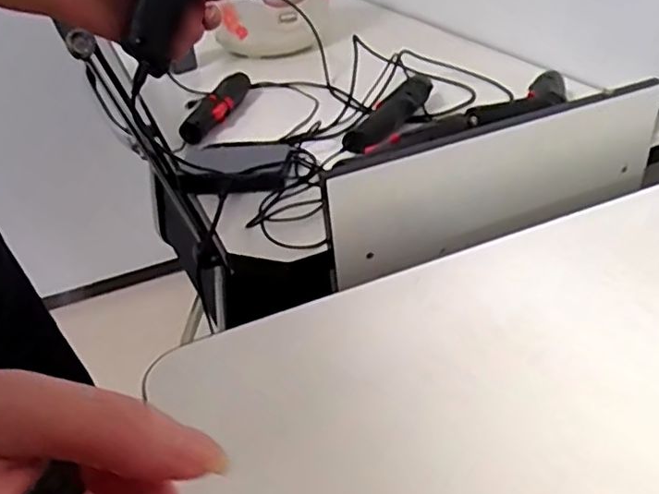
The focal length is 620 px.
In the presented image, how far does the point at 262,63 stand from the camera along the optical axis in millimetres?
1173

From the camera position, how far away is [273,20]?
1.127 m

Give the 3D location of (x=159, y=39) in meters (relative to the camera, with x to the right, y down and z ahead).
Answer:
(-0.123, -0.151, 0.452)

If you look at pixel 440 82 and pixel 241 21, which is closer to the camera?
pixel 440 82

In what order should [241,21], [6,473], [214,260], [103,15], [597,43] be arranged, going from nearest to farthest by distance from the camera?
[6,473]
[103,15]
[214,260]
[241,21]
[597,43]

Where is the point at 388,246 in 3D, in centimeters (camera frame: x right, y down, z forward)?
(5.9, -0.1, 61.9)

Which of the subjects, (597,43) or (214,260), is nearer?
(214,260)

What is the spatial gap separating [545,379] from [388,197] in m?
0.225

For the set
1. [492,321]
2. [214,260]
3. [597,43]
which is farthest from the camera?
[597,43]

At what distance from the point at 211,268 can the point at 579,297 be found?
19.47 inches

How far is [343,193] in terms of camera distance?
0.568m

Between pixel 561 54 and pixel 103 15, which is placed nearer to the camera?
pixel 103 15

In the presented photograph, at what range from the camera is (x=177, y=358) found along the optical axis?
0.485 metres

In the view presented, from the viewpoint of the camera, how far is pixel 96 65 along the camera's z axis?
2.313ft

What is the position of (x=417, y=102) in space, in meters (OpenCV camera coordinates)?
(0.119, -0.196, 0.844)

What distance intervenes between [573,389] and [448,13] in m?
1.100

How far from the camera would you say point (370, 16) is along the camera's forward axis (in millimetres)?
1309

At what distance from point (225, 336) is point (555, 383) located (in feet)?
0.847

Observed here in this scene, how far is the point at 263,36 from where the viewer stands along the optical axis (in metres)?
1.141

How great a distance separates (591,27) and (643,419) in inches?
41.74

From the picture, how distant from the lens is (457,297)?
0.526 meters

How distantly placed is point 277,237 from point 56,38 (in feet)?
1.267

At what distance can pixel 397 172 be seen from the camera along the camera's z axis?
584 mm
